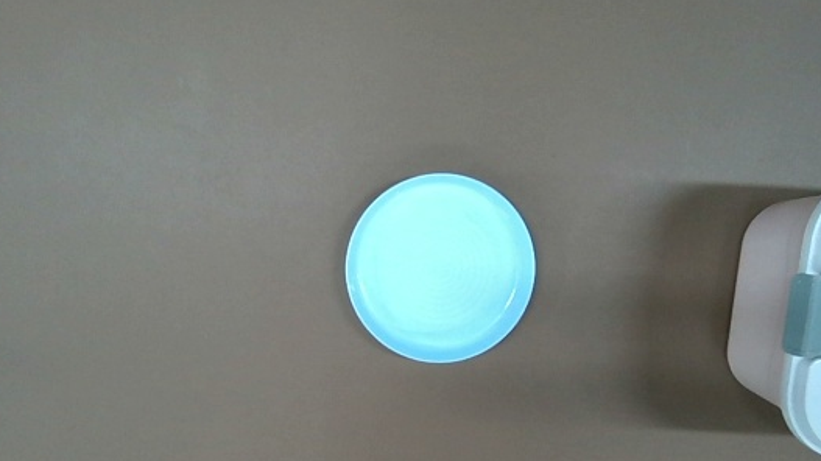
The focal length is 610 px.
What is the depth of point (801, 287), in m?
0.47
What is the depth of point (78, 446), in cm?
63.1
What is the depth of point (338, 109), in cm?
58.7
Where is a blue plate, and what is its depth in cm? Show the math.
Pixel: (440, 262)
Opposite edges: (355, 310), (524, 226)
Span in the image = sqrt((524 - 355)^2 + (310 - 226)^2) = 189 px
Real span ≈ 18.6 cm
Distance from the camera = focal length * real span / span in the image = 610 * 18.6 / 189 = 60.0 cm
